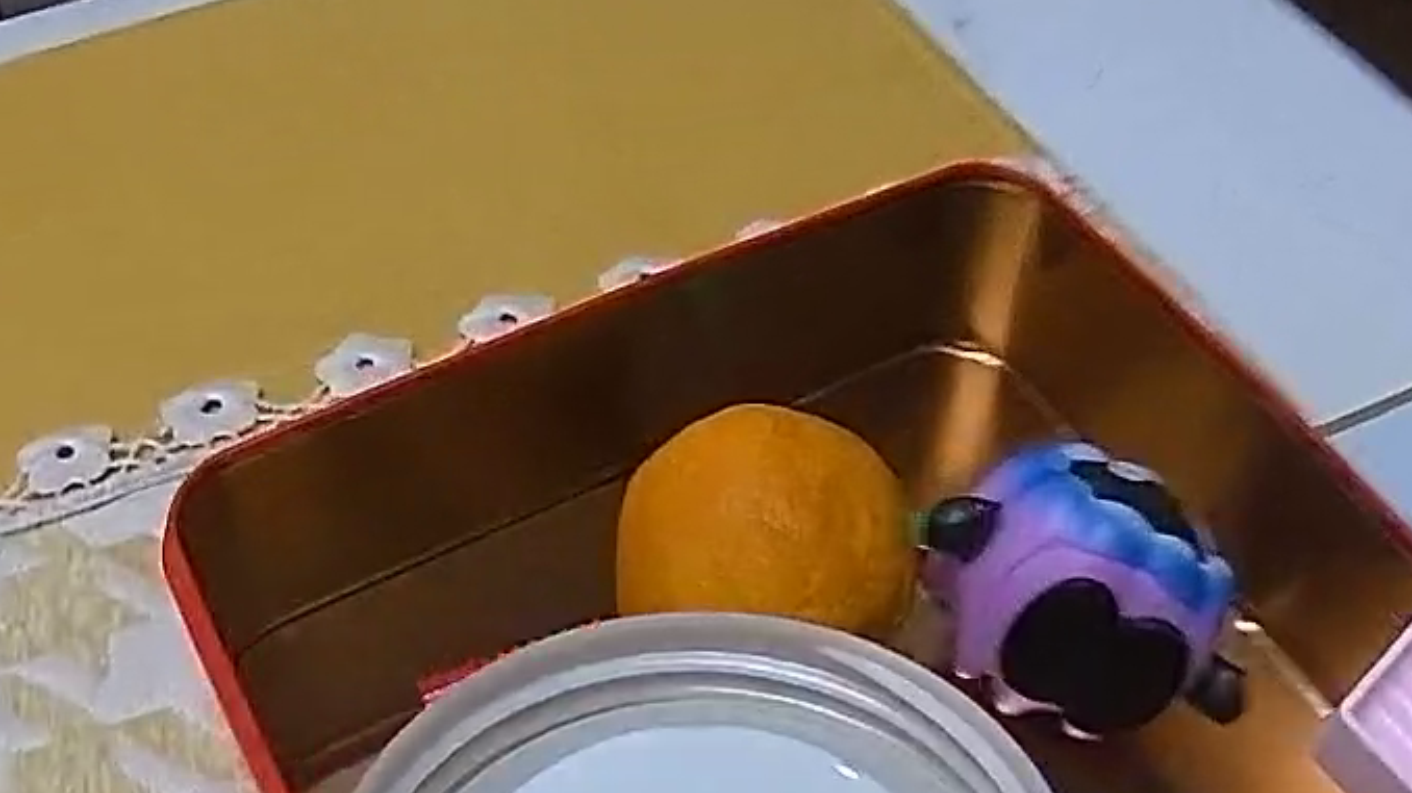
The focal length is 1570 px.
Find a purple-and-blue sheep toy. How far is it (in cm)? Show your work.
Position in the image: (1090, 596)
Opposite edges: (939, 601), (1232, 573)
Span in pixels = √((1232 − 939)² + (601 − 573)²) = 294 px
Real span ≈ 5.0 cm
Depth = focal length × real span ÷ span in pixels = 1570 × 5.0 ÷ 294 = 26.7 cm
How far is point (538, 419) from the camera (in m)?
0.287
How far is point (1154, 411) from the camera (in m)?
0.299
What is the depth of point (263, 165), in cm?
39.3
